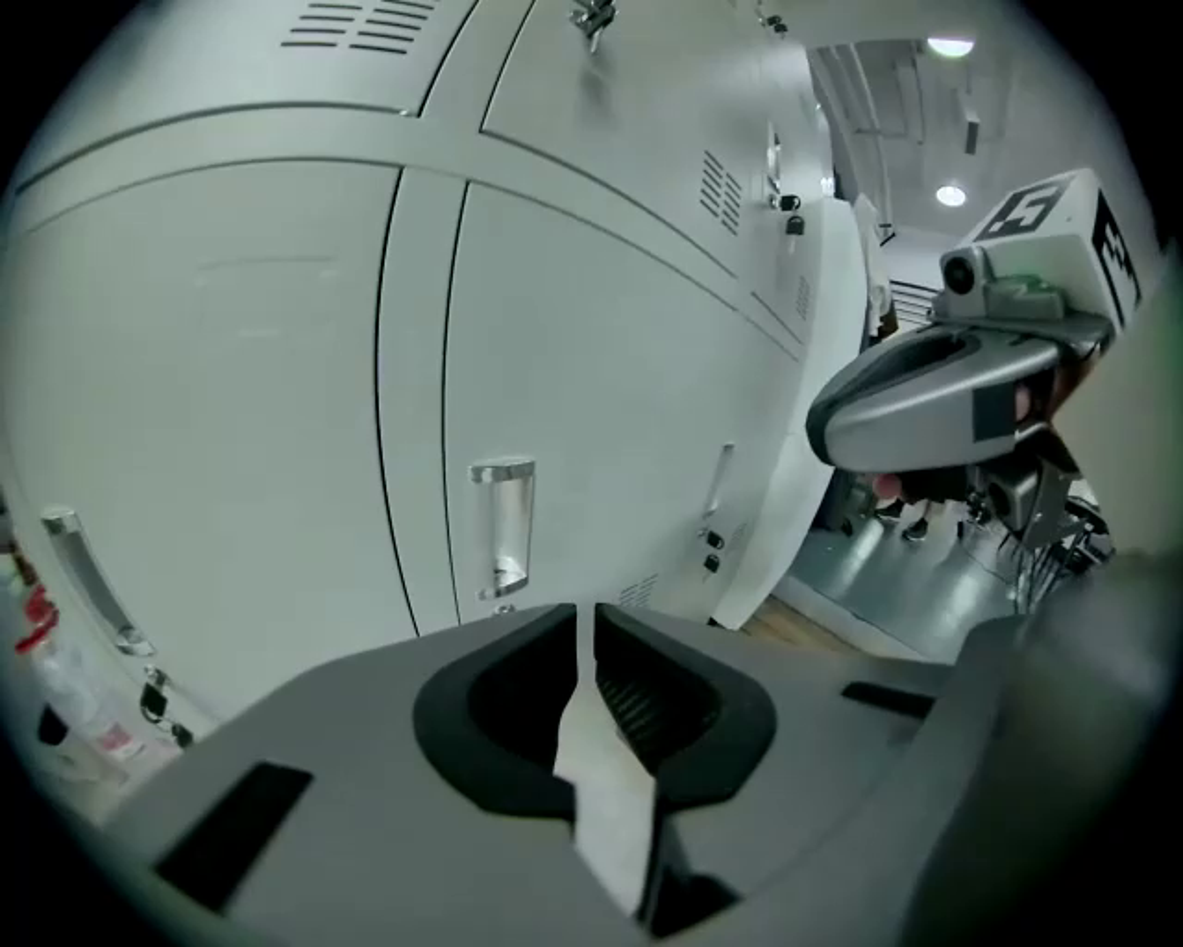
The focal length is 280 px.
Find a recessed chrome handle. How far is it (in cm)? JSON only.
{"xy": [500, 529], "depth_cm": 19.0}
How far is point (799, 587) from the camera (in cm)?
91.0
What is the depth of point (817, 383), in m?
0.48
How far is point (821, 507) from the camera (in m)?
1.34
